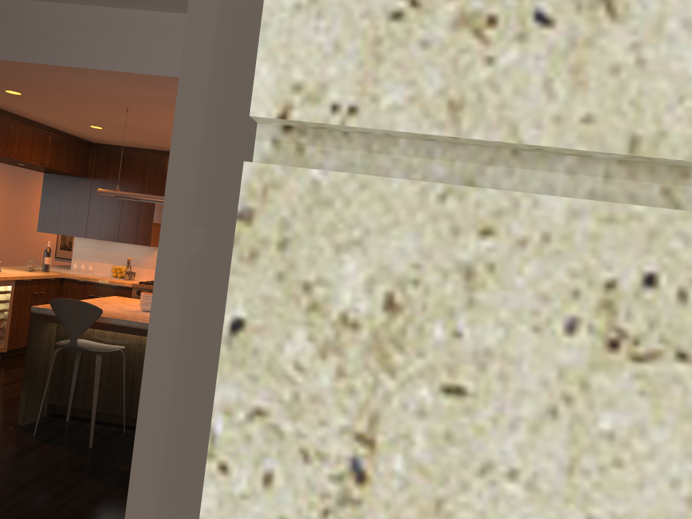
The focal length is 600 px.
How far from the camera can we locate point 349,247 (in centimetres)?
25

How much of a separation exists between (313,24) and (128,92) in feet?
15.2

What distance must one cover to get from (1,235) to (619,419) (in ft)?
44.5

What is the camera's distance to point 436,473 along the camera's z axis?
0.79ft

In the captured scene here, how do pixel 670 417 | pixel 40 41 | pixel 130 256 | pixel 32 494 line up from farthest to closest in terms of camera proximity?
pixel 130 256, pixel 40 41, pixel 32 494, pixel 670 417

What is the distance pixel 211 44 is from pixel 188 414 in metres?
0.21

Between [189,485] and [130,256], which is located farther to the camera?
[130,256]

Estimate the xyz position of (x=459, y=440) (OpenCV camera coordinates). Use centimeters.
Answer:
(5, 7, 24)

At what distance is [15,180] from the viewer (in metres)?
11.8

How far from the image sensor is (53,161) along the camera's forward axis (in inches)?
270

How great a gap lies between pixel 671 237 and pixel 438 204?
90 mm

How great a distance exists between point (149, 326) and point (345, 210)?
15cm

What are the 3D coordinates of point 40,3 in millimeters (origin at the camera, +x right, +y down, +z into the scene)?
(-2002, -1683, 3933)

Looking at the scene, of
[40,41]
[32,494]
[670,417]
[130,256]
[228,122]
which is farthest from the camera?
[130,256]

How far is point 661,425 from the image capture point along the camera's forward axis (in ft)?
0.76

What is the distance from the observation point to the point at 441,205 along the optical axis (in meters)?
0.24

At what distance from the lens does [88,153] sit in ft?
24.7

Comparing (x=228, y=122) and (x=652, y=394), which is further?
(x=228, y=122)

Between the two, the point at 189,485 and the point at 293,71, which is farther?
the point at 189,485

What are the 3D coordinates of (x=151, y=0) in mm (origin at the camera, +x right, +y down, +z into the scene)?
(-1194, -1587, 3669)

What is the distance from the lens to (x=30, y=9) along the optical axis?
394cm

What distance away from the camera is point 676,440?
23 centimetres

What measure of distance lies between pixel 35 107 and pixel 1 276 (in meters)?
1.85
